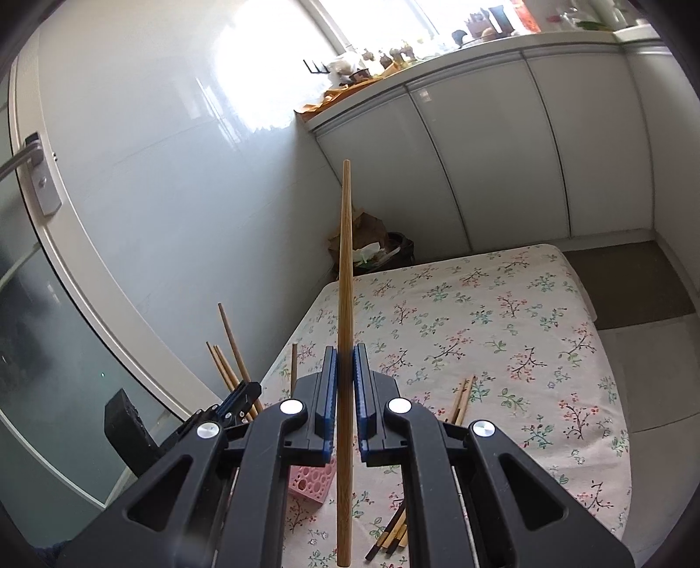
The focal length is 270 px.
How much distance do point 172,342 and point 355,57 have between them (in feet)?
5.02

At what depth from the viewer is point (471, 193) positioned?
79.7cm

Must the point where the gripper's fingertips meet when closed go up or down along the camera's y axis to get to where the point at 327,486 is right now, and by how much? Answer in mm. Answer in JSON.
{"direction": "down", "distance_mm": 217}

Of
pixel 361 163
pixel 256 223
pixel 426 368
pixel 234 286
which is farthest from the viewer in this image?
pixel 361 163

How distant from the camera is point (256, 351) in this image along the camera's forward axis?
0.66m

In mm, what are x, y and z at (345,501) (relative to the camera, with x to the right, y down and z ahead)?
(0, 97, 95)

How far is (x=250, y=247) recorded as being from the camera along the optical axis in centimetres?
67.6

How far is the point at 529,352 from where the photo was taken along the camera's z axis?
0.30 m

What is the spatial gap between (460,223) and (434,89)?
18.81 inches

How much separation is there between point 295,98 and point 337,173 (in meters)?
0.36

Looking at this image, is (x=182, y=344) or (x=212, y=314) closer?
(x=182, y=344)

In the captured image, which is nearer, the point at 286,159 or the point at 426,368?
the point at 426,368

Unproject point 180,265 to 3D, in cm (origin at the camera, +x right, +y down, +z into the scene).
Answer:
(-36.7, -5.3, 51.9)

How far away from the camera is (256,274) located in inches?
26.90

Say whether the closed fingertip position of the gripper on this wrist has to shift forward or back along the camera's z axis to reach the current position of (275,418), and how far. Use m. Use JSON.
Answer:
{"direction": "back", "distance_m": 0.057}

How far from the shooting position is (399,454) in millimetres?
65

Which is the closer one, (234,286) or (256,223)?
(234,286)

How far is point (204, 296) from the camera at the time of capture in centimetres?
56.3

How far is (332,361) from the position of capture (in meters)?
0.11

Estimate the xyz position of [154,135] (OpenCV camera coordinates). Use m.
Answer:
(-0.464, -0.372, 0.449)

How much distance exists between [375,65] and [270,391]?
1.53m

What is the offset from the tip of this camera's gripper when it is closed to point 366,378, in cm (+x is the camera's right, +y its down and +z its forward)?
(0.7, -0.3, -3.3)

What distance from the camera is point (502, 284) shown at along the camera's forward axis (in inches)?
16.53

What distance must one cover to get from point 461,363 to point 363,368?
0.994 ft

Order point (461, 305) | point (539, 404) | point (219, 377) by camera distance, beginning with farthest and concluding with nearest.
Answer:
point (219, 377) > point (461, 305) > point (539, 404)

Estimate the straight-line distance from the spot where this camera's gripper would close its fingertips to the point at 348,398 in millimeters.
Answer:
21

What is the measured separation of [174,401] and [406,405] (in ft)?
1.49
